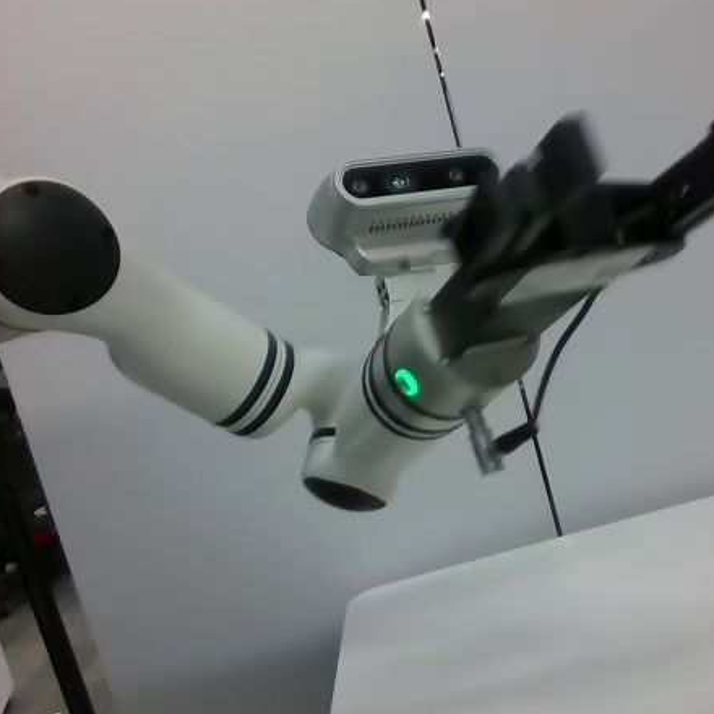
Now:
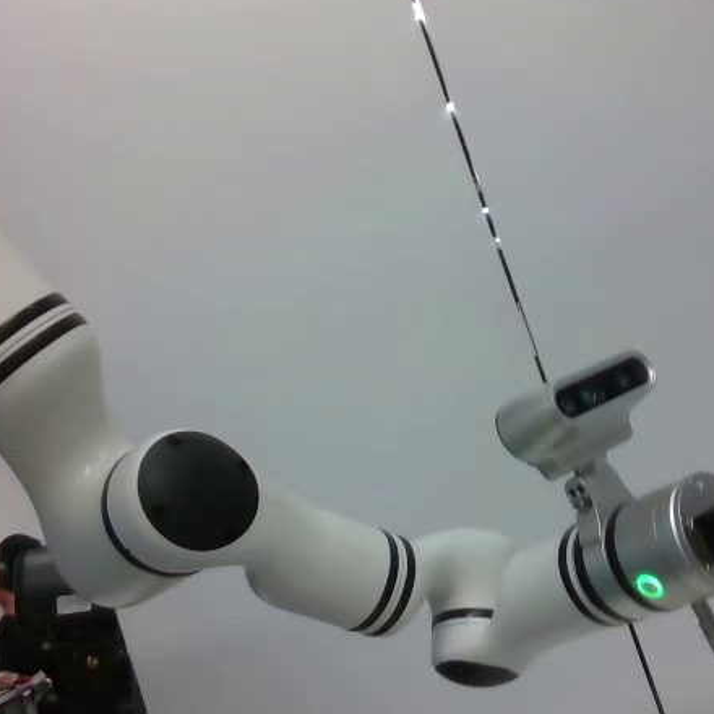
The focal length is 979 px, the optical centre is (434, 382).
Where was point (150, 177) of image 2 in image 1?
out of view
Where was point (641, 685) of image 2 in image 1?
[533, 474]
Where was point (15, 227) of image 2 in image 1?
out of view
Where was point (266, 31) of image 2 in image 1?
out of view
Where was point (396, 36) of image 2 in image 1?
out of view
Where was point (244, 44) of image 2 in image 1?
out of view
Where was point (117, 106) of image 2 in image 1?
out of view
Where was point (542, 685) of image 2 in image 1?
[438, 470]
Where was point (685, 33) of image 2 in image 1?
out of view
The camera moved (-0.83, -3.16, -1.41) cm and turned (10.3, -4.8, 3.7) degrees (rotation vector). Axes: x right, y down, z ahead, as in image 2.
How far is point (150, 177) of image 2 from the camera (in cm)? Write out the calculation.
Same point in image 1: out of view, so can't triangulate
Depth: about 86.8 cm
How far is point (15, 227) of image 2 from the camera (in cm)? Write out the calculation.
Same point in image 1: out of view, so can't triangulate
Depth: about 86.5 cm
